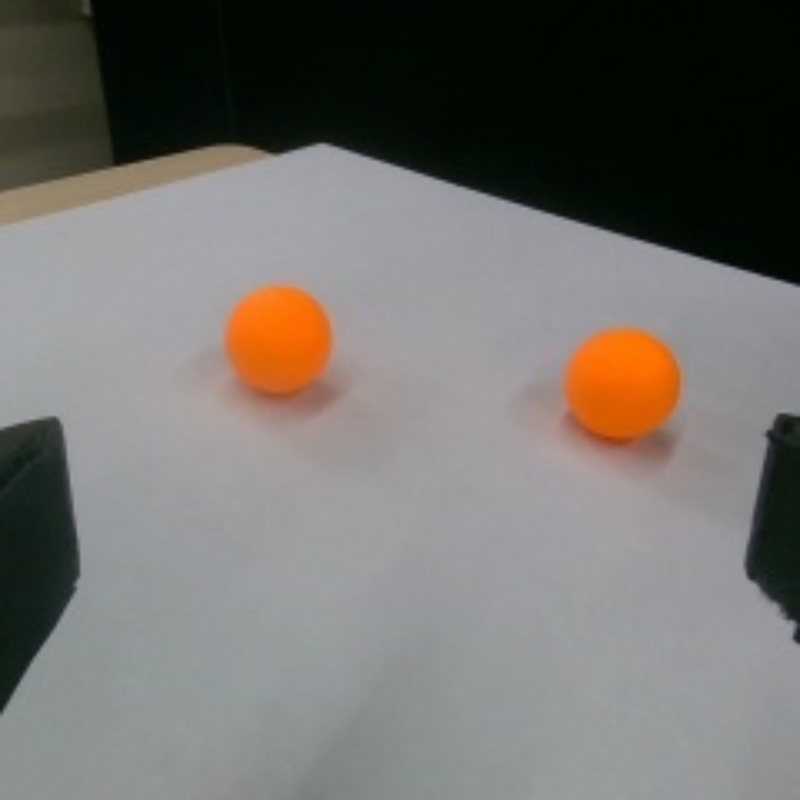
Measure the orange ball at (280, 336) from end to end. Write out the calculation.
Real size ~ 3.7 cm
Endpoints: (280, 288), (280, 391)
Size in the image = 391 - 288 = 103 px
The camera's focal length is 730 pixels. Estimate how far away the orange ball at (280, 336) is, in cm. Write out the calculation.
Depth = focal length * real size / size in the image = 730 * 3.7 / 103 = 26.2 cm
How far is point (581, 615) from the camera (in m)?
0.20
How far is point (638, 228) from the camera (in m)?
0.84
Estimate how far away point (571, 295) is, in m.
0.37
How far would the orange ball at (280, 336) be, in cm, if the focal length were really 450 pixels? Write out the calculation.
Depth = focal length * real size / size in the image = 450 * 3.7 / 103 = 16.2 cm
